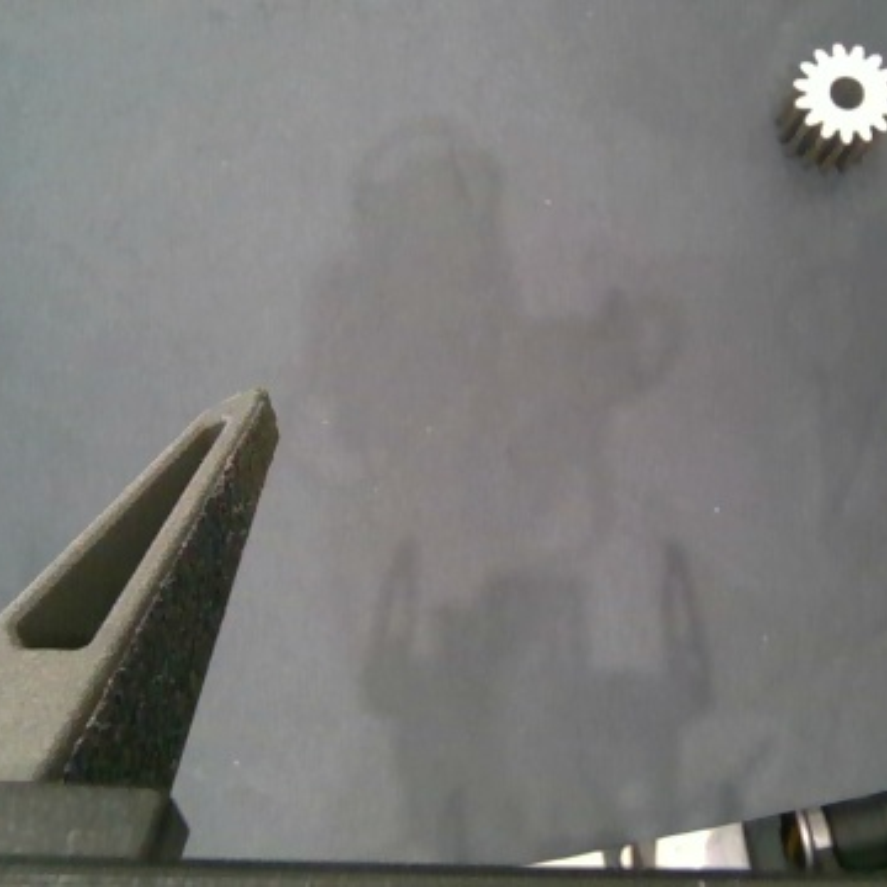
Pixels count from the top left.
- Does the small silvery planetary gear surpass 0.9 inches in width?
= Yep
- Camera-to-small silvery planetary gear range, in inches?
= 13
